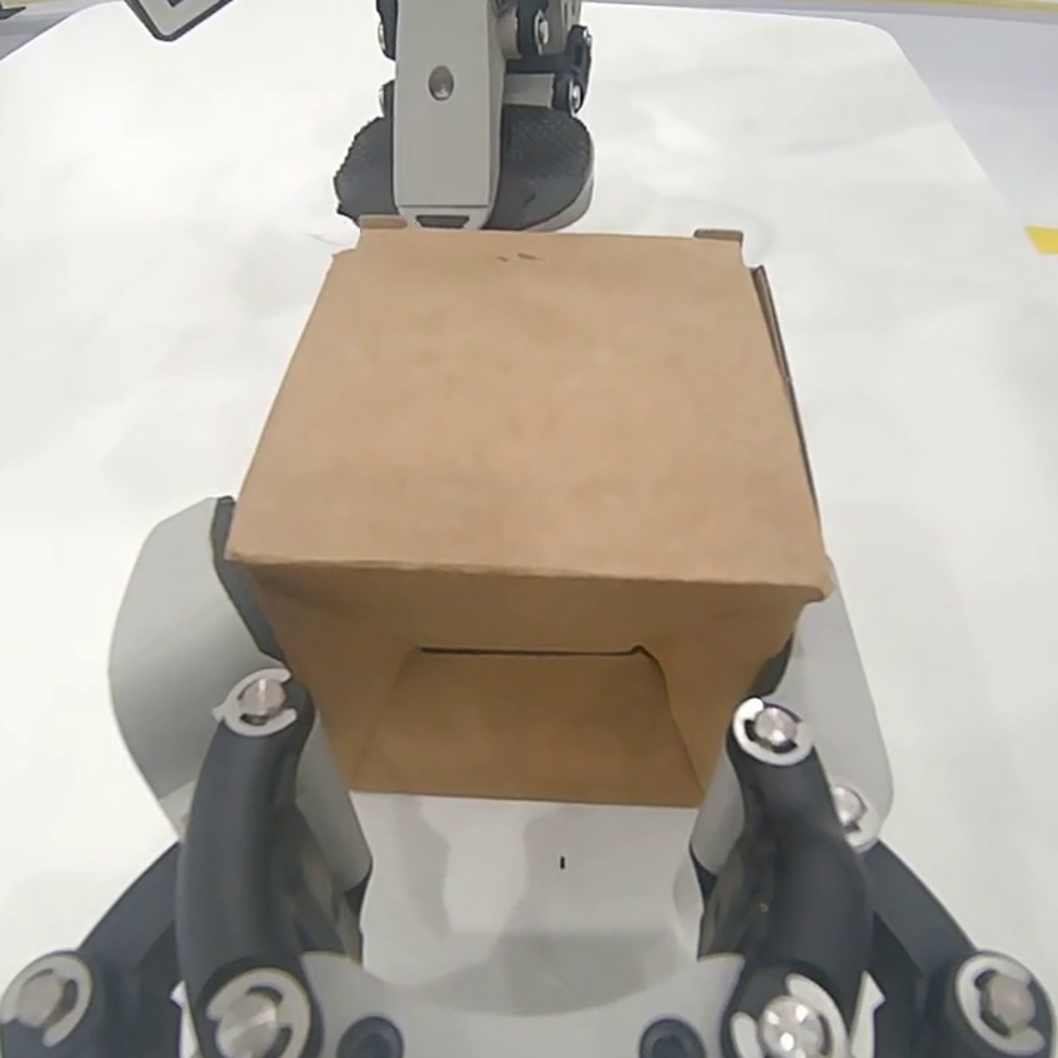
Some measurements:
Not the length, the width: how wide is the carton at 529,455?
7.9cm.
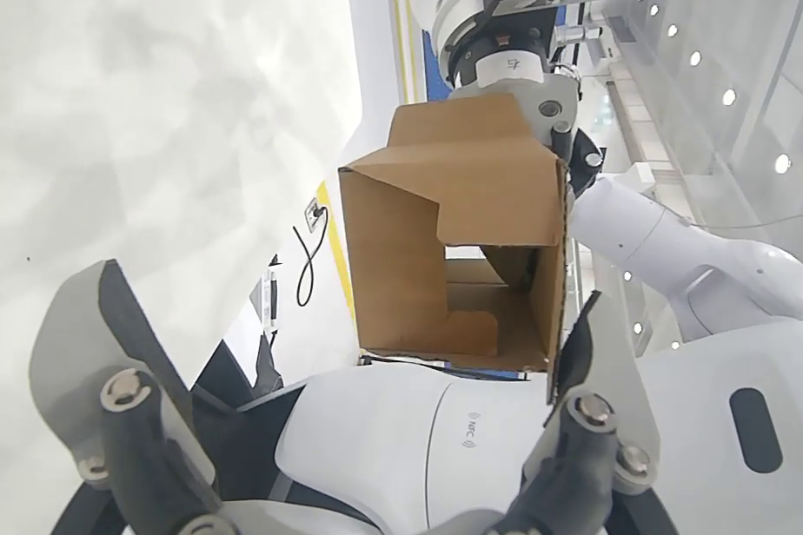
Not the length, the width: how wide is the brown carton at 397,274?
7.8cm.
